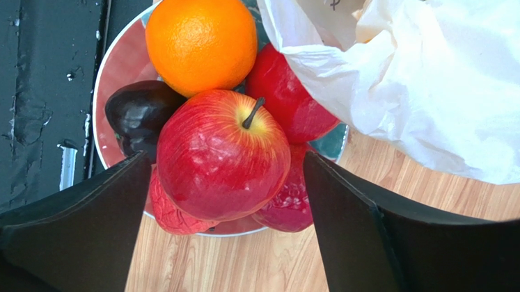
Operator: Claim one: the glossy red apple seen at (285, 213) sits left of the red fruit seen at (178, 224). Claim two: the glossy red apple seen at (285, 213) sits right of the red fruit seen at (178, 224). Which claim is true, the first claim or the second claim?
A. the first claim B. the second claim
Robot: B.
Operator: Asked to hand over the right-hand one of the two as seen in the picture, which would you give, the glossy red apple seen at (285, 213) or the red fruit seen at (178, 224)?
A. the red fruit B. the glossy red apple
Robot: B.
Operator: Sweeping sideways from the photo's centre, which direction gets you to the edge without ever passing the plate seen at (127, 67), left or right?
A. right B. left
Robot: A.
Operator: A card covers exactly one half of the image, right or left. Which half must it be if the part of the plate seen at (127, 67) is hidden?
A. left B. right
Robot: A.
